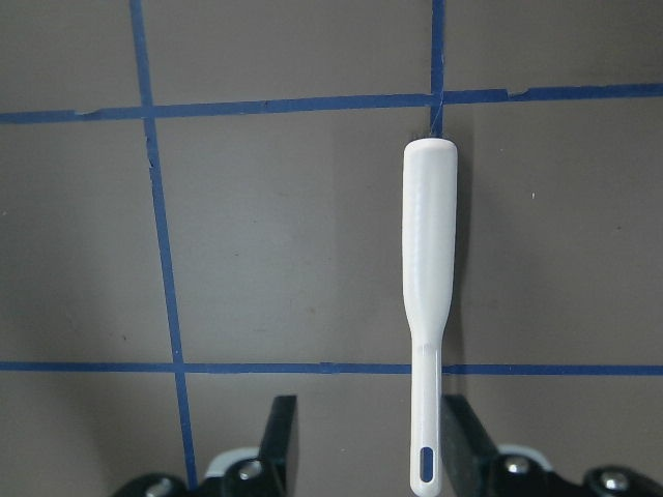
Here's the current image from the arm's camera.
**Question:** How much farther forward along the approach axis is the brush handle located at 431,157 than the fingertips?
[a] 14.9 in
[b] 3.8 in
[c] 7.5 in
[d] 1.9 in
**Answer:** c

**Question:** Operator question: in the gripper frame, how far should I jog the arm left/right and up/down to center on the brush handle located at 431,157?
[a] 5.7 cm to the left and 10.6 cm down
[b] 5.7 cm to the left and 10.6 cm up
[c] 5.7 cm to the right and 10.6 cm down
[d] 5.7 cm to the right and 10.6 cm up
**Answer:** d

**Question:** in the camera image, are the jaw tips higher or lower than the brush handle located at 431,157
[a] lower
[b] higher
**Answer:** a

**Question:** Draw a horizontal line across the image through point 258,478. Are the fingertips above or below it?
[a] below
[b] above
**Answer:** b

